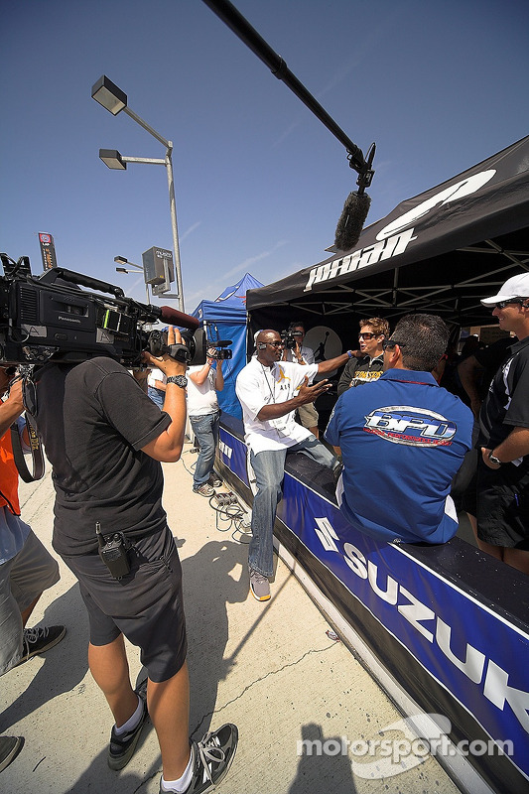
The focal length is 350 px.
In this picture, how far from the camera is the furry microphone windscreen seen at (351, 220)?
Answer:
approx. 1.79 m
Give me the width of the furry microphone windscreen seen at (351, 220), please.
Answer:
approx. 0.12 m
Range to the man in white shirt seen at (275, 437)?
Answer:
approx. 1.88 m
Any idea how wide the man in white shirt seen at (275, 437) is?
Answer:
approx. 0.47 m
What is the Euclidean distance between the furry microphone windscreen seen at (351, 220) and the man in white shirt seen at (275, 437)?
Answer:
approx. 1.17 m
